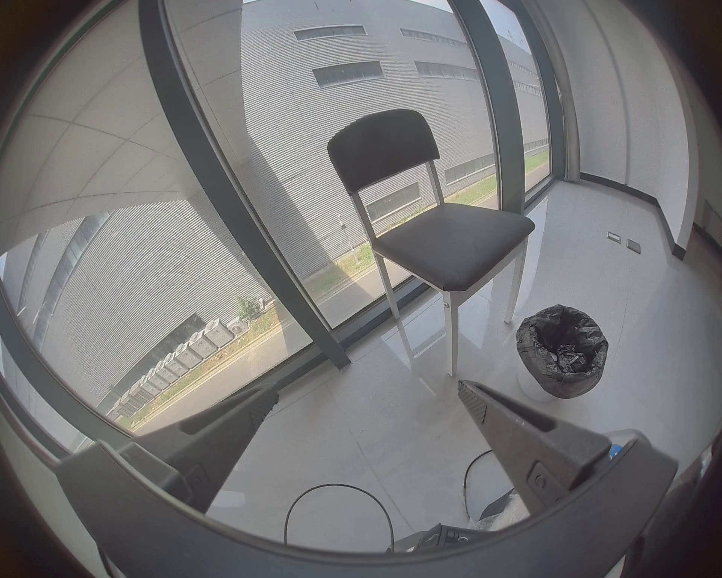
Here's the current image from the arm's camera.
depth to pixel (257, 219) - 556 millimetres
pixel (320, 344) ↔ pixel (446, 218) distance - 585 millimetres
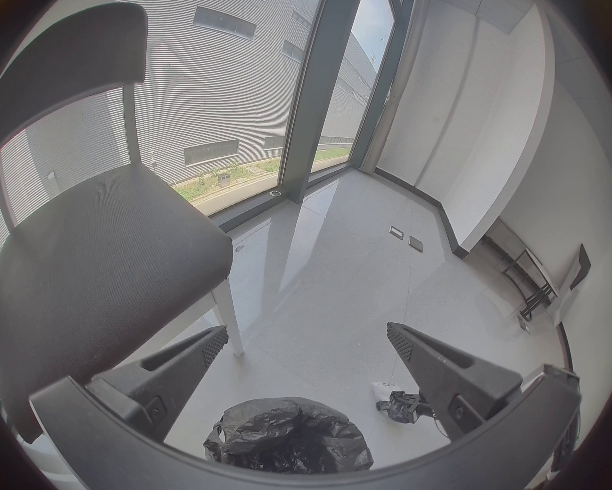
depth to pixel (269, 336) - 505 millimetres
pixel (390, 233) ↔ pixel (278, 346) distance - 1046 millimetres
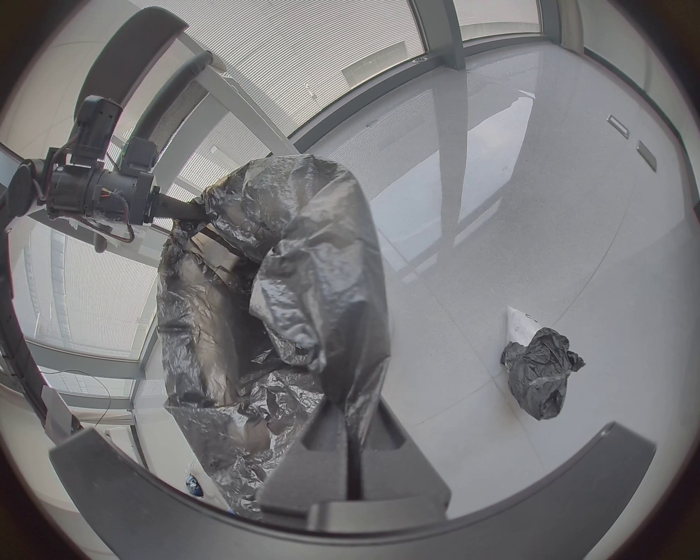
depth to pixel (357, 136) - 565 millimetres
pixel (398, 224) ↔ pixel (501, 146) distance - 370 millimetres
